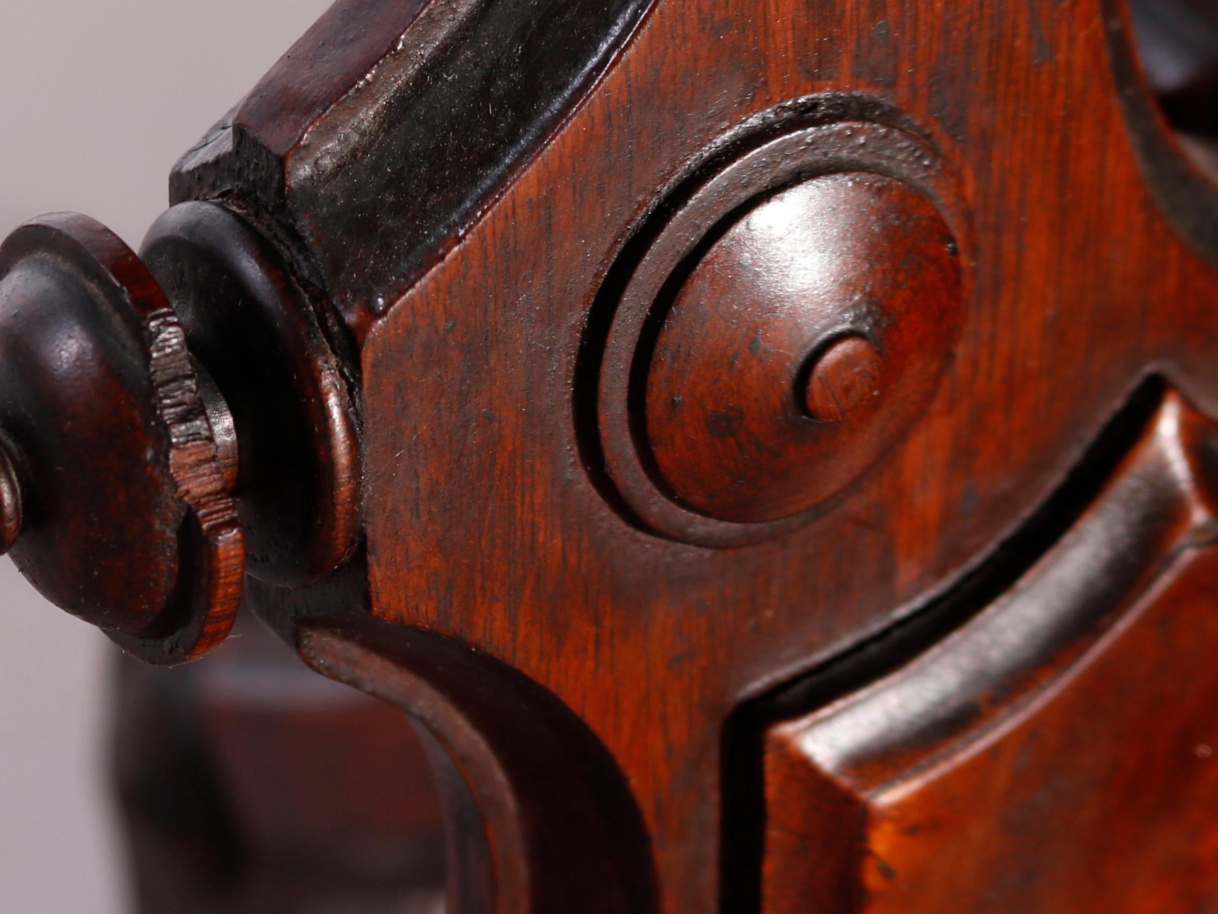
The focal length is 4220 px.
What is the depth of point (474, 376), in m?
0.40
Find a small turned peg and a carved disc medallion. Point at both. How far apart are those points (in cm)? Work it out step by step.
Small turned peg: pixel (97, 446), depth ≈ 40.4 cm
Carved disc medallion: pixel (781, 332), depth ≈ 40.8 cm
Offset in the image plane ≈ 6.7 cm
Depth offset = 40.8 - 40.4 = 0.4 cm
Straight-line distance = sqrt(offset in the image plane^2 + depth offset^2) = sqrt(6.7^2 + 0.4^2) = 6.7 cm
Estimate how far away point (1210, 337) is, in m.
0.46
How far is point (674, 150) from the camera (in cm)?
40.5
